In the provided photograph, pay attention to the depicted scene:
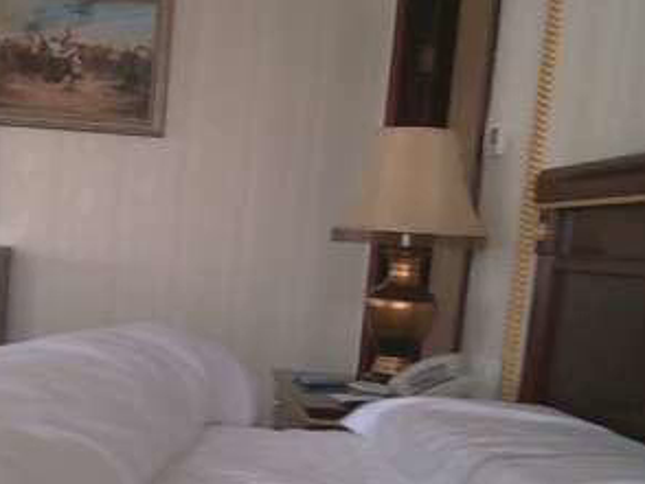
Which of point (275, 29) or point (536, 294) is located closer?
point (536, 294)

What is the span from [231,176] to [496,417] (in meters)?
2.24

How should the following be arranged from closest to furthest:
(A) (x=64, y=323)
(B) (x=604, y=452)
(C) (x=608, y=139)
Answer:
(B) (x=604, y=452) < (C) (x=608, y=139) < (A) (x=64, y=323)

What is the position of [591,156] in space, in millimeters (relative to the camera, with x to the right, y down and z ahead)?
(575, -179, 2035)

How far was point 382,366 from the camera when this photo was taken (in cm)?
251.6

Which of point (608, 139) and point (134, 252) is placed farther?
point (134, 252)

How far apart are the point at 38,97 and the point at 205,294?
42.64 inches

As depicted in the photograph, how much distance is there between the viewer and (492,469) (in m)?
1.31

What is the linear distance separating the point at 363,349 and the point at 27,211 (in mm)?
1546

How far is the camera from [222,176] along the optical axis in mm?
3696

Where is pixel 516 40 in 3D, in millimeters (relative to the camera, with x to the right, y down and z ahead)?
(510, -537, 2528)

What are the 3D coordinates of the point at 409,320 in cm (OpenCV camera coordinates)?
(23.5, 22.4, 246.1)

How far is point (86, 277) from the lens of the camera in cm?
358.2

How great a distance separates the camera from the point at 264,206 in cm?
372.8

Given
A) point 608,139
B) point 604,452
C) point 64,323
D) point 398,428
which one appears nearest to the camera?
point 604,452

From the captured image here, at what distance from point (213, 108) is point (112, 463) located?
2.78 m

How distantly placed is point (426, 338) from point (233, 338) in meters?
1.35

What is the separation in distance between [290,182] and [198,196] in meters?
0.40

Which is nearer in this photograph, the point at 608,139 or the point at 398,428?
the point at 398,428

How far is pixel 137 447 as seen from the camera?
113.9cm

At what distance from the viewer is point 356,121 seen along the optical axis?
3.80 metres

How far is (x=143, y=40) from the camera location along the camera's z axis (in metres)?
3.63

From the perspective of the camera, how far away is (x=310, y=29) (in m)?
3.77
